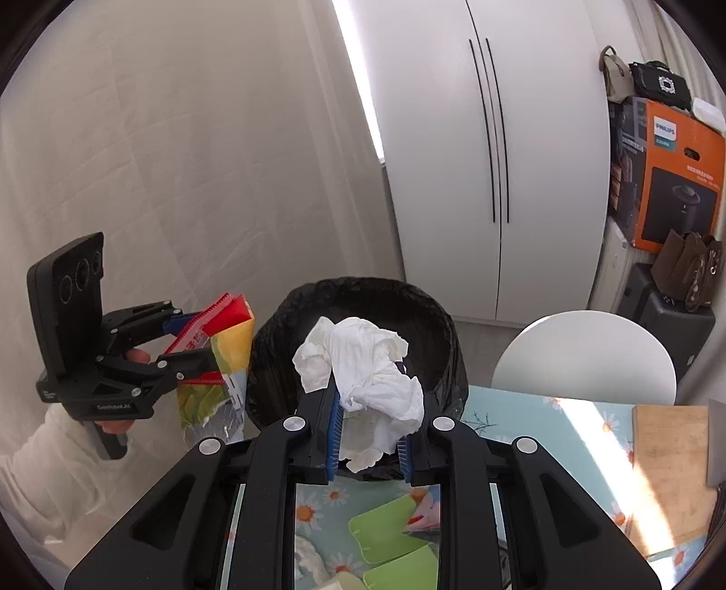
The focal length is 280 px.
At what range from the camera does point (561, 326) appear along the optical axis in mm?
387

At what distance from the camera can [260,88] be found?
52.1cm

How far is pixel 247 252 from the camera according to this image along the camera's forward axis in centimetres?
60.3

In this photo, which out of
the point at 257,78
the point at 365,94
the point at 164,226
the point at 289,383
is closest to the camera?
the point at 289,383

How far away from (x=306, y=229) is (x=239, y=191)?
0.818ft

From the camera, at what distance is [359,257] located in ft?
3.340

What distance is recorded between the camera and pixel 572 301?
3.599 ft

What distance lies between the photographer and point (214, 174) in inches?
19.32

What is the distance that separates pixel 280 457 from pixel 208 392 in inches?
5.40

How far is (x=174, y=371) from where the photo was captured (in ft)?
0.467

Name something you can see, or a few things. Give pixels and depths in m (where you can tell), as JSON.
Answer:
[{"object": "white round chair", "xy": [586, 359], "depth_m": 0.358}, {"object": "wooden board", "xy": [672, 463]}, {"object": "crumpled white tissue", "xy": [363, 363], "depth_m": 0.104}, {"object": "bin", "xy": [436, 327], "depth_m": 0.310}]

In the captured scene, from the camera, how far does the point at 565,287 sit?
1.082 m

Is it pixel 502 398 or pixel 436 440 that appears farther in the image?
pixel 502 398

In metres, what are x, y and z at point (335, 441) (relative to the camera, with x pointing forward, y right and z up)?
(0.079, -0.008, -0.043)

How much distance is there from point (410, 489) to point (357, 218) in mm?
867

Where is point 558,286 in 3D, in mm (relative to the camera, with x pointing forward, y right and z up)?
(1098, 943, 73)

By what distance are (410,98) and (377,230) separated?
1.961 feet

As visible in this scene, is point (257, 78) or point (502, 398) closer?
point (502, 398)
